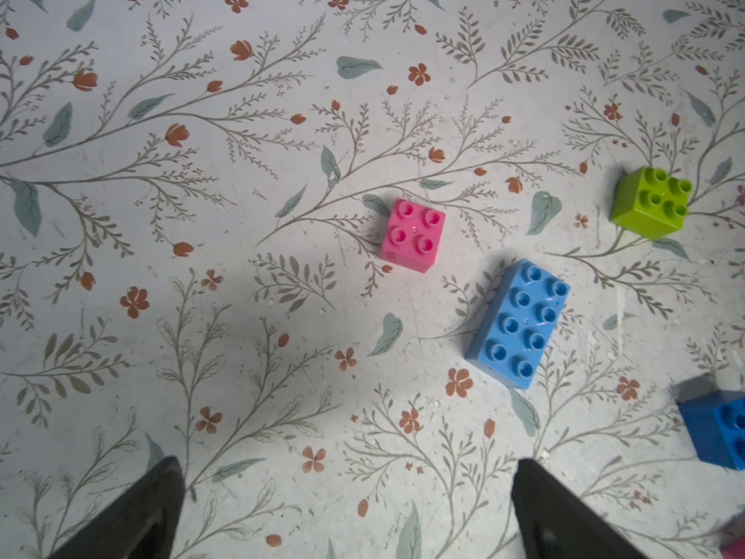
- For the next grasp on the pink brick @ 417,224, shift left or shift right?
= right
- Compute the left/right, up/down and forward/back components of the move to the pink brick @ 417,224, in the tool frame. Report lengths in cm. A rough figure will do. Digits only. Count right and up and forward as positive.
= (4, 3, 13)
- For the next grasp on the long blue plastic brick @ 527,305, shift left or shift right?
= right
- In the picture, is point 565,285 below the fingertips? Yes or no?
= No
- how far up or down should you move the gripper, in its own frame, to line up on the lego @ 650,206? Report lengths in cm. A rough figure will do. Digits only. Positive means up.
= 4
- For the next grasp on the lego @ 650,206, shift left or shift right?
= right
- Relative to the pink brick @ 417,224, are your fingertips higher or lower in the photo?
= Lower
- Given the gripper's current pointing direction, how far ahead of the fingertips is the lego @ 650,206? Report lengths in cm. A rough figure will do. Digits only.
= 14
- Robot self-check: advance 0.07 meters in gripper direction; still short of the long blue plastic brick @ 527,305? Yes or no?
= Yes
